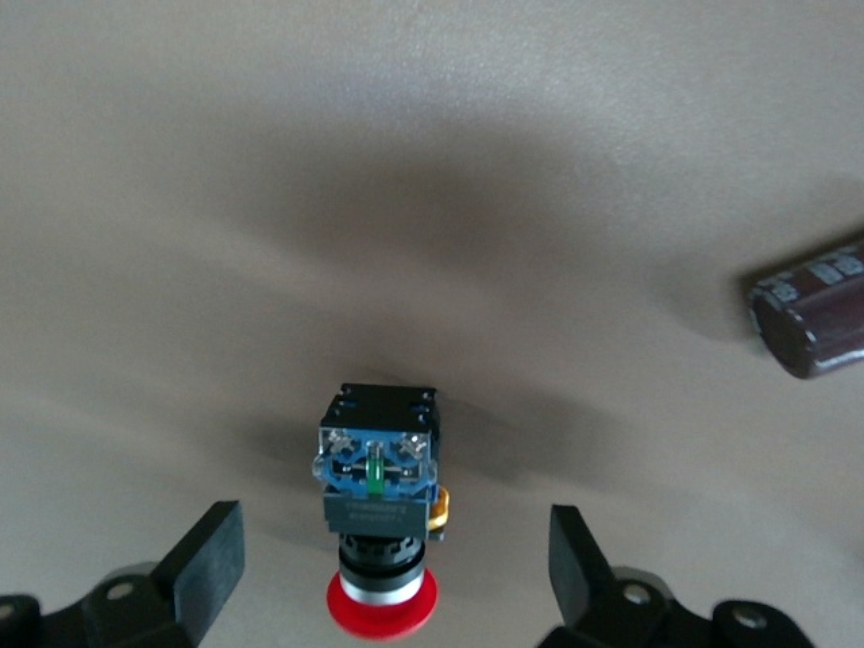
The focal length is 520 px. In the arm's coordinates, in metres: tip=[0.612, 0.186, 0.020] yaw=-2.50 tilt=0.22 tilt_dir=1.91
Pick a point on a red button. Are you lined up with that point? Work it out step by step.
Red button: at (380, 505)
Going straight down, the gripper lands at: (401, 516)
Error right in the picture ≈ -0.006 m
Error up in the picture ≈ 0.009 m
Picture right, in the arm's axes = (cos(yaw), sin(yaw)) = (cos(-2.50), sin(-2.50)) = (-0.801, -0.598)
Picture up, in the arm's axes = (-sin(yaw), cos(yaw)) = (0.598, -0.801)
Move = error right · picture right + error up · picture up = -0.006 · (-0.801, -0.598) + 0.009 · (0.598, -0.801) = (0.010, -0.004) m
Goal = tip + move = (0.612, 0.186) + (0.010, -0.004) = (0.622, 0.182) m
Length of the move = √(0.010² + (-0.004)²) = 0.011 m
Lined up (within 0.02 m)? 0.011 < 0.02, so yes
